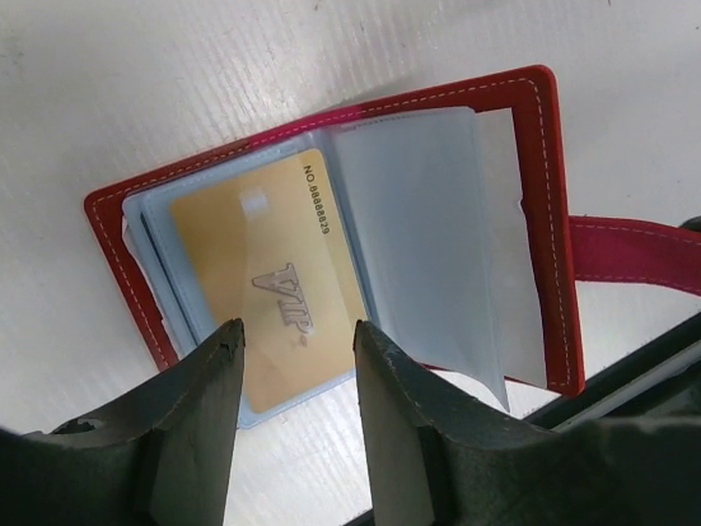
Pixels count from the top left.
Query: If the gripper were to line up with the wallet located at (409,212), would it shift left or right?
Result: Right.
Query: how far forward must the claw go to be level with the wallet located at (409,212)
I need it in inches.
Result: 1.5 in.
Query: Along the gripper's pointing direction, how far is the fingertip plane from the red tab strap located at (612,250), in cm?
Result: 0.9 cm.
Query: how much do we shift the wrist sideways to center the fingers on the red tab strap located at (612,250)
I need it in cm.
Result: Right: 8.5 cm.
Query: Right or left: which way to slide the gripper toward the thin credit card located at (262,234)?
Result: Left.
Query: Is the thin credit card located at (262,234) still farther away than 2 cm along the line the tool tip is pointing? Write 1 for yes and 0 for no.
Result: 1
